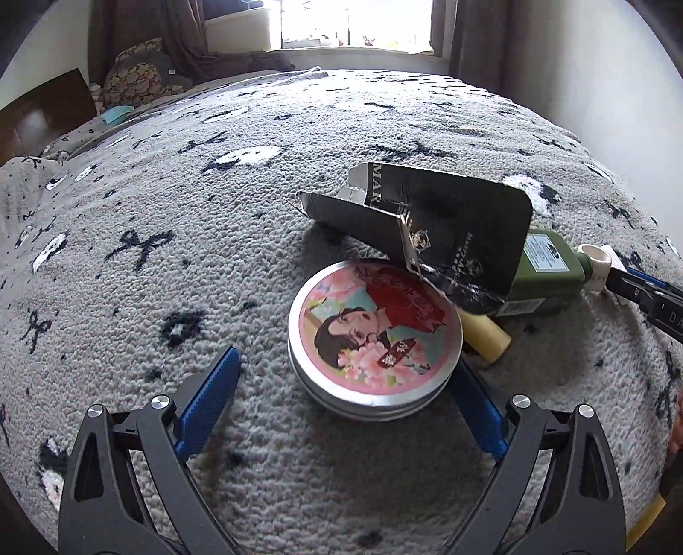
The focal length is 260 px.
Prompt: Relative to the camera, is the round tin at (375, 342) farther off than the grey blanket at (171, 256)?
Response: No

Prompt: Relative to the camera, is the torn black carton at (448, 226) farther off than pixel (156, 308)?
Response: No

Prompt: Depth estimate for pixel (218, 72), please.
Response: That's 96.4 cm.

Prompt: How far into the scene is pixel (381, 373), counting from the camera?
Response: Pixel (381, 373) sits about 8.2 cm away.

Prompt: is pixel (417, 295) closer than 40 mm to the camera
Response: No

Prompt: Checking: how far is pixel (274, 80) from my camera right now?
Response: Approximately 63.7 cm.

